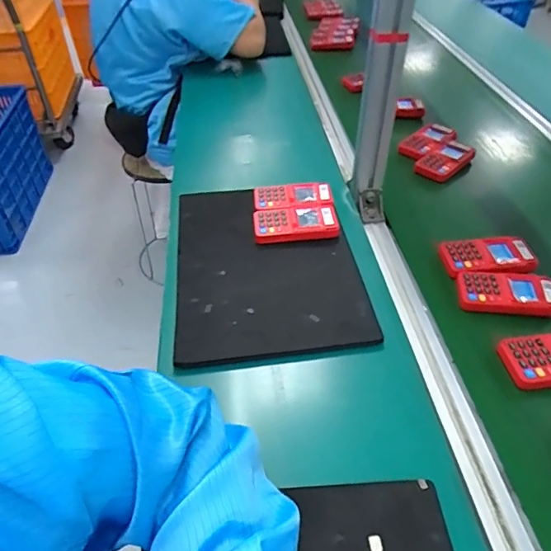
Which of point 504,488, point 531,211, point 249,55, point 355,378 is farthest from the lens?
point 249,55

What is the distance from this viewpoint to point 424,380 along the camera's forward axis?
20.59 inches

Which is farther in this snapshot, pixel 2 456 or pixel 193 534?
pixel 193 534

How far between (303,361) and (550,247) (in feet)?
1.95

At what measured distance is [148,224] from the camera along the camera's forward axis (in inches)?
67.87

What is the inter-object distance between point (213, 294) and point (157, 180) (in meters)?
0.95

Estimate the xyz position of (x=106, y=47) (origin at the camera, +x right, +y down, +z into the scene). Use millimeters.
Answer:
(-412, -556, 1141)

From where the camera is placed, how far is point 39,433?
0.23 metres

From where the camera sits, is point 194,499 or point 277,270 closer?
point 194,499

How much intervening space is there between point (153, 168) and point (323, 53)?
0.60 m

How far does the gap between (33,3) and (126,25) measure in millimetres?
1074

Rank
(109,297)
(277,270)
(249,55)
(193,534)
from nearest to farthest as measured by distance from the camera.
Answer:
(193,534)
(277,270)
(249,55)
(109,297)

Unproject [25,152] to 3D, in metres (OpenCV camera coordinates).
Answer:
(-1.074, -0.531, 2.014)

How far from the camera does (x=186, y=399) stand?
0.35 metres

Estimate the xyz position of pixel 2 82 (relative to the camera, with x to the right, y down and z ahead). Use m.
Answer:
(-1.316, -0.931, 2.251)

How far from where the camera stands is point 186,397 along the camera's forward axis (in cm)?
34.7

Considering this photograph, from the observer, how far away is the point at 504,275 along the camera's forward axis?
624 millimetres

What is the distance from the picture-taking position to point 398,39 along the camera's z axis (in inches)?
22.47

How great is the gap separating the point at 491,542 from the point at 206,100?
1092 mm

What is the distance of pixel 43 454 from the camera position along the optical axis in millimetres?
232

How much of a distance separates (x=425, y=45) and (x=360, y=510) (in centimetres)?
181.9

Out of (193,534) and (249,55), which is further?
(249,55)

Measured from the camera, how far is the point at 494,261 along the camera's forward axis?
2.109 feet
